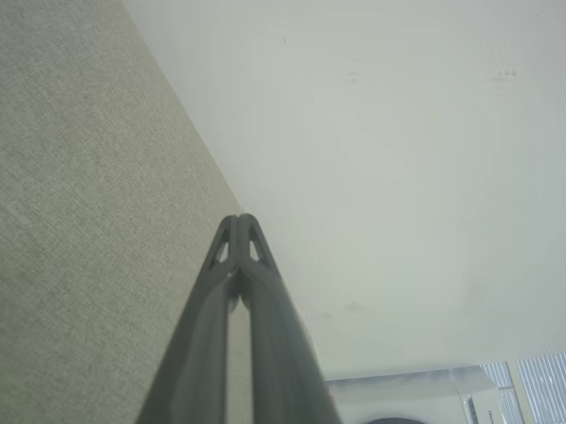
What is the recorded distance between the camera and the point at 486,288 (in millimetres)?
924

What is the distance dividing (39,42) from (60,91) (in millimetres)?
35

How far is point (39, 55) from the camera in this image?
0.168 m

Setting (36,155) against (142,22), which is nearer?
(36,155)

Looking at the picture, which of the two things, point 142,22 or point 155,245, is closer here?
point 155,245

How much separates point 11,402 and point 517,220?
96.6 cm

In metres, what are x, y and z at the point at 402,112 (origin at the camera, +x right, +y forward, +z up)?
(0.233, 0.584, 0.197)

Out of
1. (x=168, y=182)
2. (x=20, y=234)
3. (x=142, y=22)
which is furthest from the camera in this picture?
(x=142, y=22)

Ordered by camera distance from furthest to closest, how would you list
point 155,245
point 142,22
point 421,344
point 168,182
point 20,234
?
1. point 421,344
2. point 142,22
3. point 168,182
4. point 155,245
5. point 20,234

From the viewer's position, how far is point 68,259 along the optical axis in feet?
0.510

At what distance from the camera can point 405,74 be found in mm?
541

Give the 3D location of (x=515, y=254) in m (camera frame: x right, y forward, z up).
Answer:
(0.633, 0.839, -0.115)

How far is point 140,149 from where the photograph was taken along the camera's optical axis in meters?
0.247

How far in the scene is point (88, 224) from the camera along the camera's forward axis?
0.174m

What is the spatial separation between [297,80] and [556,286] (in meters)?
0.973

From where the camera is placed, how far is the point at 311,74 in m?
0.530

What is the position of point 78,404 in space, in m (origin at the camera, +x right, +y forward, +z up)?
(-0.110, 0.144, -0.105)

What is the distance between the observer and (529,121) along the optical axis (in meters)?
0.608

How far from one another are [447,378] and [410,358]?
0.191m

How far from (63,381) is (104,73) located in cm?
23.1

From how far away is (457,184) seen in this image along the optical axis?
2.273 feet

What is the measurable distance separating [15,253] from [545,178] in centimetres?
92.8

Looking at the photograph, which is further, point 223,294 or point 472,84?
point 472,84
